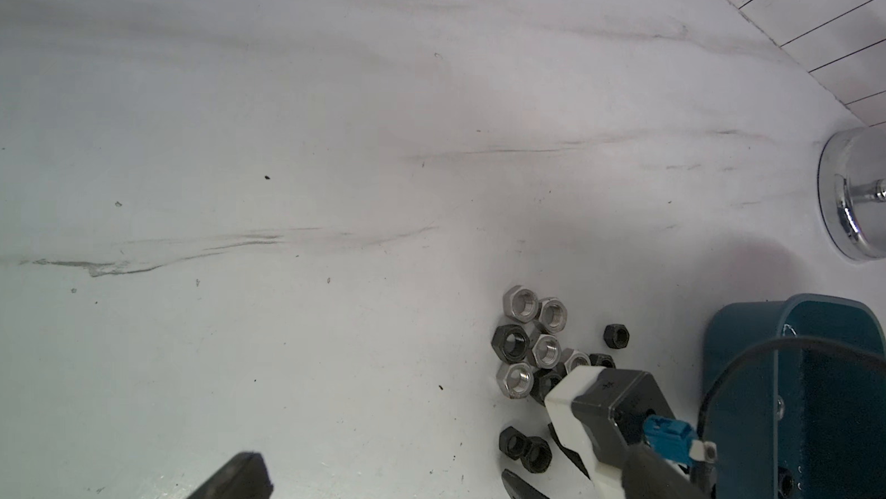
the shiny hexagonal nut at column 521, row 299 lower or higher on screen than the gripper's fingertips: Higher.
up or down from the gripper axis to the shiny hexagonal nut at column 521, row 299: Down.
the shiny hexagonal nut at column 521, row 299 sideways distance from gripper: 7.0 centimeters right.
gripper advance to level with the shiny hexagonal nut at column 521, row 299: 17.6 centimeters.
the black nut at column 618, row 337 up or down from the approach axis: Down.
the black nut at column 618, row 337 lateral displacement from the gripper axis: 15.8 centimeters right.
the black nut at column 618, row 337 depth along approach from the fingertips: 18.9 centimeters.
